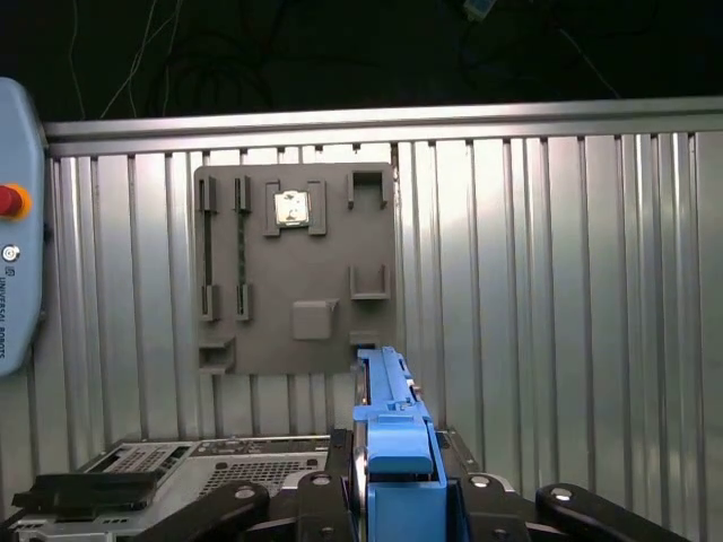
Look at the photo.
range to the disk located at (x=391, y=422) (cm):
13.5
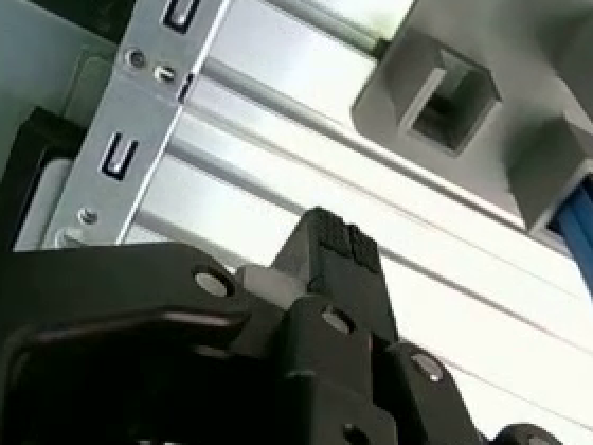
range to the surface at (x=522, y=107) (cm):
35.9
